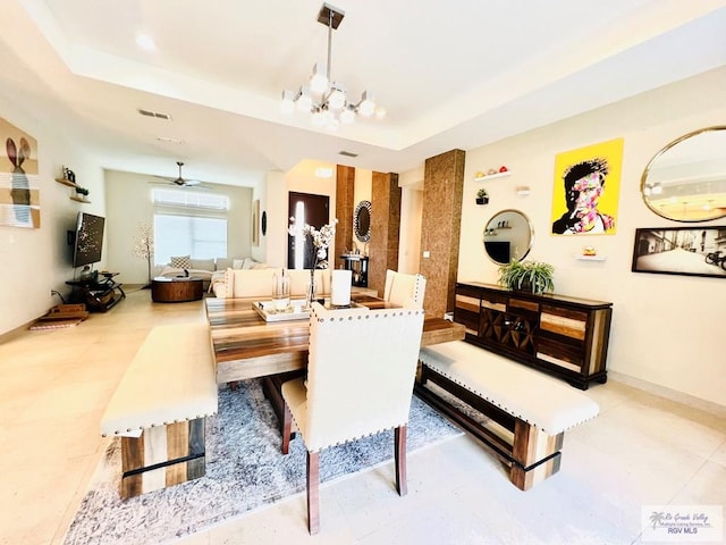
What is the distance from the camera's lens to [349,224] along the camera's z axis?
26.6 feet

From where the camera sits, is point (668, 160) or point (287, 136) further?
point (287, 136)

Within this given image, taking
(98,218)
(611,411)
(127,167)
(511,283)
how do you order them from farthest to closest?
(127,167) → (98,218) → (511,283) → (611,411)

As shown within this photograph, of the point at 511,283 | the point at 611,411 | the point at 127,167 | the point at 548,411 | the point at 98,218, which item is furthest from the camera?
the point at 127,167

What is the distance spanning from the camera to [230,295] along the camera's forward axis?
265cm

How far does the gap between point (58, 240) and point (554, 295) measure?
22.5 feet

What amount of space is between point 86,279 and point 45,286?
3.59 ft

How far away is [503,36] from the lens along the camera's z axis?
93.3 inches

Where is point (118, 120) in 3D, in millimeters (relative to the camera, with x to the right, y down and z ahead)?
(-3075, -1905, 3736)

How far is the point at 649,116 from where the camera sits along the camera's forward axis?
8.64ft

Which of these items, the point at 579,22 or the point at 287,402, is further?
the point at 579,22

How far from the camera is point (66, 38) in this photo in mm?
2488

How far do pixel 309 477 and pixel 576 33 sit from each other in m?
3.47

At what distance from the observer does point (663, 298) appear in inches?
102

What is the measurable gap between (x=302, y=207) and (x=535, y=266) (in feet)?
19.7

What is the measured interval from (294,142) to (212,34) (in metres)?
1.80

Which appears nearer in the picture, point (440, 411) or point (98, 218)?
point (440, 411)

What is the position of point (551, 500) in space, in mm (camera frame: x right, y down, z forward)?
(948, 1142, 1491)

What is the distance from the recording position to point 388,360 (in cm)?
131

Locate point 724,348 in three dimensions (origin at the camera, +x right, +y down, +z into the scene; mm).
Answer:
(2779, 580, 2285)

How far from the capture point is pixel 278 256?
20.7ft

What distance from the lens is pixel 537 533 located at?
1.31 metres

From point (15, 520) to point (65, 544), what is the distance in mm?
322
